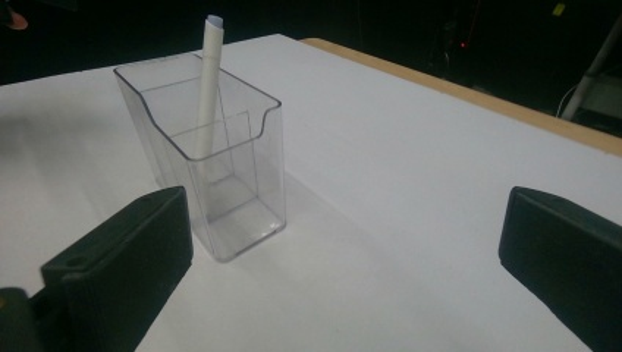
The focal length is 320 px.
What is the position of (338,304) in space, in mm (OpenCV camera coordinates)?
(17, 80, 197)

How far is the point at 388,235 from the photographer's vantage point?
0.802ft

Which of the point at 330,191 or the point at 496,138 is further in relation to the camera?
the point at 496,138

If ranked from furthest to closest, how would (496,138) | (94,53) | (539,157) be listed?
(94,53) > (496,138) > (539,157)

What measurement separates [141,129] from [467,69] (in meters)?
2.177

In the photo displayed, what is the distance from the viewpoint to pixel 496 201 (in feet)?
0.917

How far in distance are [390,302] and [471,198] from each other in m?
0.137

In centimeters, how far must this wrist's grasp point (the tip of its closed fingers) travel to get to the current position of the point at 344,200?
16.5

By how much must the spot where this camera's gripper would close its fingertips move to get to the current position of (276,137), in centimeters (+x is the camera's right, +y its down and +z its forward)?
(-3.0, -3.0, 8.5)

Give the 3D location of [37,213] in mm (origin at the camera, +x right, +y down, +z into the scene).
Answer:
(-218, 30, 253)

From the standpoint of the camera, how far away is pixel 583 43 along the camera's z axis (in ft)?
4.520

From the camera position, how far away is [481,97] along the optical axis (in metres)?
0.497

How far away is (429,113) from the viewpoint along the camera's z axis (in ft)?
1.342

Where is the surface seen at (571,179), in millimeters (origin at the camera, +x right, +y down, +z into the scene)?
(254, 4, 308)

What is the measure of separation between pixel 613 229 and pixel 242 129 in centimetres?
19.4

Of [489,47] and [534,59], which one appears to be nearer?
[534,59]

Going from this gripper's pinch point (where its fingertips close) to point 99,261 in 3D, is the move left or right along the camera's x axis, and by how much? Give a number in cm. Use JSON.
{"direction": "left", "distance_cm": 4.6}

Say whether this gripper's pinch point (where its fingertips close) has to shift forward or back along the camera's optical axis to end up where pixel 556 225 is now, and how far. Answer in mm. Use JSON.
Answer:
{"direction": "back", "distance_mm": 42}

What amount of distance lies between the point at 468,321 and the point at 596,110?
1.702 metres

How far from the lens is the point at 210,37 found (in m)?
0.220

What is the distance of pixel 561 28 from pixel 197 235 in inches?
73.32

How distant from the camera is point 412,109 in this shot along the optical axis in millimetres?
418

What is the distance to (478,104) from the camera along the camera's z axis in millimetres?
470

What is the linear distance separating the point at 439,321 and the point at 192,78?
0.835 feet

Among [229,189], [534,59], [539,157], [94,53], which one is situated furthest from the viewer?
[534,59]

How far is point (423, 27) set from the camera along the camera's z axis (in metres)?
1.686

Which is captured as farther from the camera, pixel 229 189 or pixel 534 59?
pixel 534 59
